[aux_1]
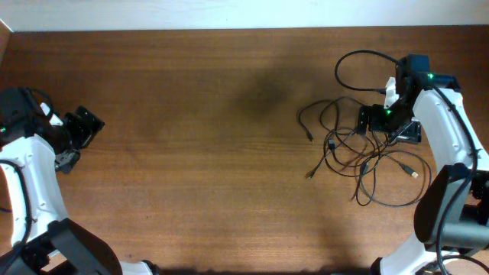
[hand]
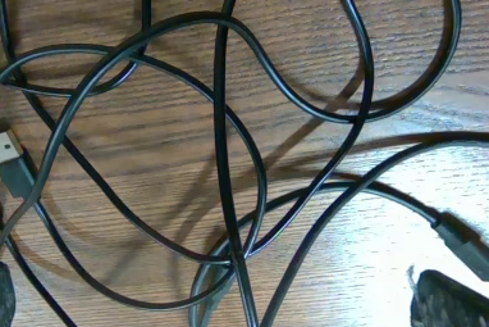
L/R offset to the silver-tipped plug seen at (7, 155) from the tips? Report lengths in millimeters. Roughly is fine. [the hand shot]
Left: 91 mm
